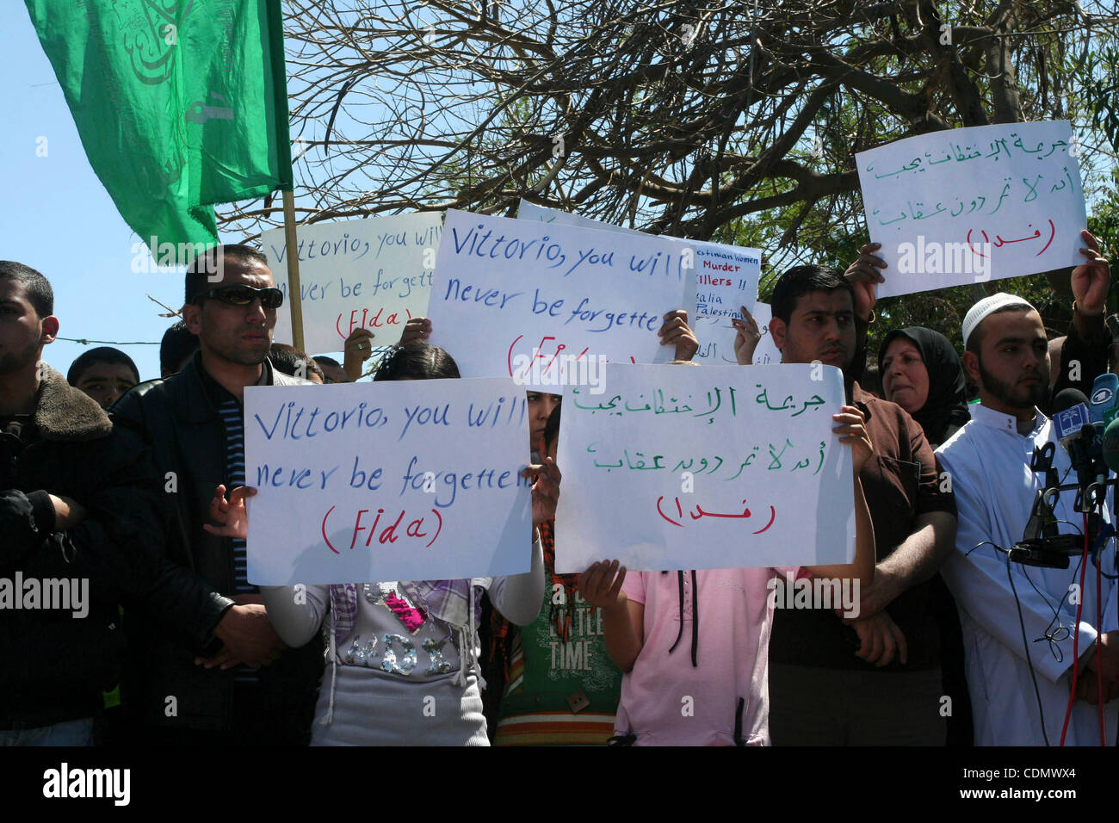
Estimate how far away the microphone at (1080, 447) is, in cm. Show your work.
Opposite edges: (1066, 389), (1097, 508)
Physical size parallel to the image plane ≈ 30.3 cm
Size in pixels = √((1097 − 1066)² + (508 − 389)²) = 123 px
Focal length ≈ 1120 px
Depth = focal length × physical size / size in pixels = 1120 × 30.3 / 123 = 275.9 cm
